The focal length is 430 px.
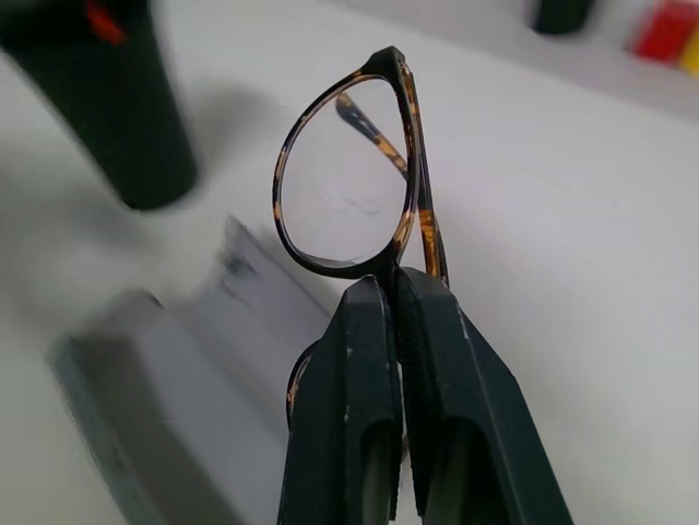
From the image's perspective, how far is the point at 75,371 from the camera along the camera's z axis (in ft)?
0.600

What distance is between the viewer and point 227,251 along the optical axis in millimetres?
258

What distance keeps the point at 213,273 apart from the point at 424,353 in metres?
0.202

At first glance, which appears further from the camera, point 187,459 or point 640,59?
point 640,59

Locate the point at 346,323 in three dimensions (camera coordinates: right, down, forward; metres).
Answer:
(0.000, 0.010, 0.073)

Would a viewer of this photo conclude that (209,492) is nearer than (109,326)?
Yes

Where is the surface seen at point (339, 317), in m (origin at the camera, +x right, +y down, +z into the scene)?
(-0.001, 0.010, 0.077)

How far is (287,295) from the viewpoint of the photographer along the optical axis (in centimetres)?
23.6

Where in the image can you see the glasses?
[346, 186]

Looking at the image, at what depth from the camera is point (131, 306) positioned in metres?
0.237

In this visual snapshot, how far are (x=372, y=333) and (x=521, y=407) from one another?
0.024 meters

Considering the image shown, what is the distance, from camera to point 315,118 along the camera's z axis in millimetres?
141

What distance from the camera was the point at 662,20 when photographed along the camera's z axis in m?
0.367

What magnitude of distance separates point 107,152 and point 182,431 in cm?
15.8

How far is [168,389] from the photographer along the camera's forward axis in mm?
208

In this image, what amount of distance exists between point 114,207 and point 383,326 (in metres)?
0.276

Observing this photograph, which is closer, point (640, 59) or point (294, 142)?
point (294, 142)

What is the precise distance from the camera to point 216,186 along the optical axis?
29.5cm
